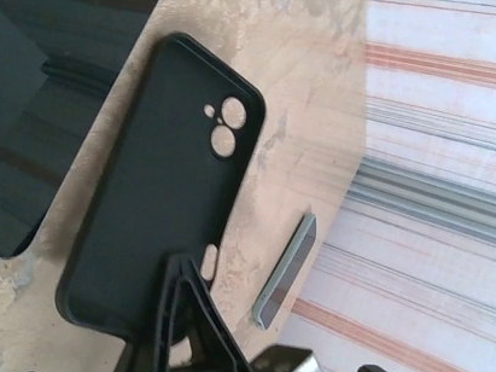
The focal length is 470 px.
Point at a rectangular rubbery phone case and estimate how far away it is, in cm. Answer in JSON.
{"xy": [167, 192], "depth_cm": 24.0}
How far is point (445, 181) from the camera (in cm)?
74.4
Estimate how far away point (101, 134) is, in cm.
22.4
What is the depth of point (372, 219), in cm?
80.7
